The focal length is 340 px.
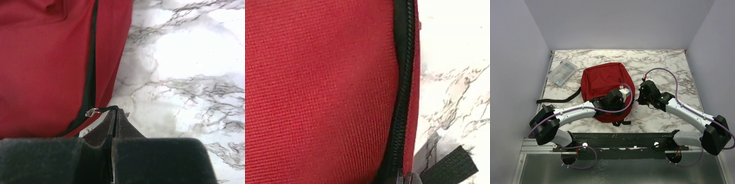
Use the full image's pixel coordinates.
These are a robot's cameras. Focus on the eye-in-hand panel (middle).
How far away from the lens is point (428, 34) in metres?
0.235

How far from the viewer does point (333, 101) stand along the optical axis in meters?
0.152

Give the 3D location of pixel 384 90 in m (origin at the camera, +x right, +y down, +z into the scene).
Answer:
(0.008, -0.001, 0.159)

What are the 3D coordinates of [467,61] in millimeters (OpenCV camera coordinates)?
(72, -22, 241)

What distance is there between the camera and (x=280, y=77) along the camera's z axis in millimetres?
147

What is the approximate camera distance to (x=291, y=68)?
0.148m

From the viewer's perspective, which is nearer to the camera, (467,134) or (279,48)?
(279,48)

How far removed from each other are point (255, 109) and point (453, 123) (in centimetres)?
14.1

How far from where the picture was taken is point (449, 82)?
0.238 m

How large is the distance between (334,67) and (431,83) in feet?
0.332

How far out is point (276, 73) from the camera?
0.482ft

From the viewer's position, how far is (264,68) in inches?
5.76

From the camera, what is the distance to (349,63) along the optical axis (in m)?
0.154

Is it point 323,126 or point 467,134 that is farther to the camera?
point 467,134

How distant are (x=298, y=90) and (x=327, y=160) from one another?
33mm

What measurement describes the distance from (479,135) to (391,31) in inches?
4.92
